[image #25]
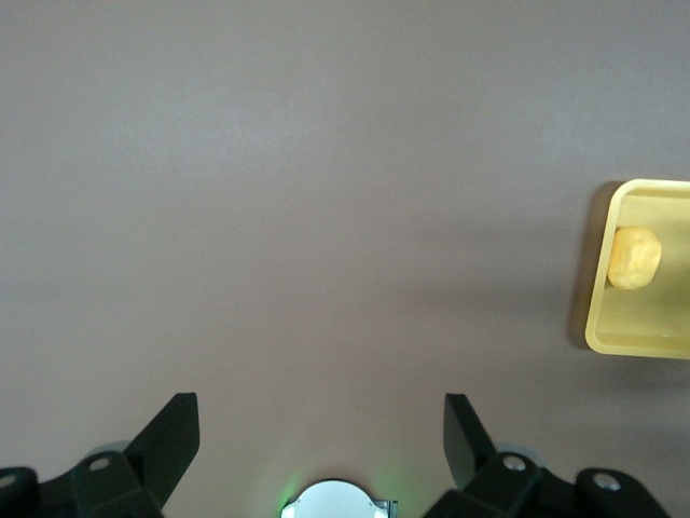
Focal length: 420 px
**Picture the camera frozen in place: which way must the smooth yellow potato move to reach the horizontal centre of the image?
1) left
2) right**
1) left

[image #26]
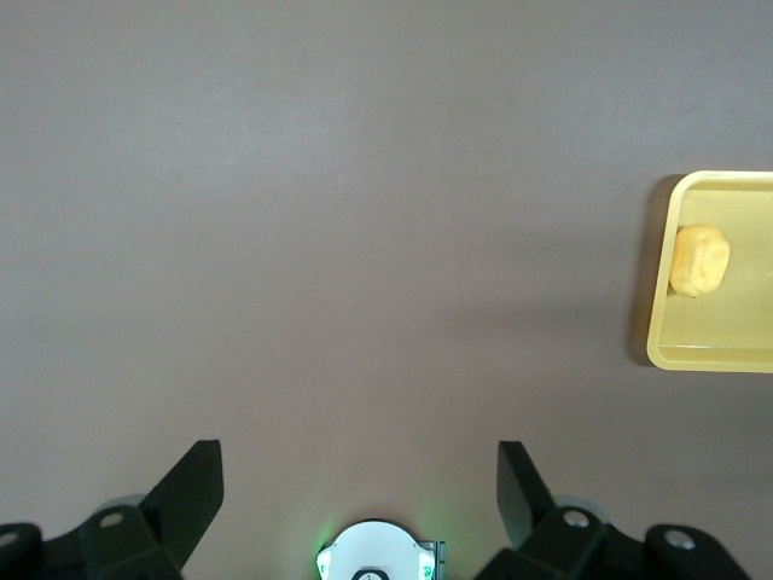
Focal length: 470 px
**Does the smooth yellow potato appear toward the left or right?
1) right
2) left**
1) right

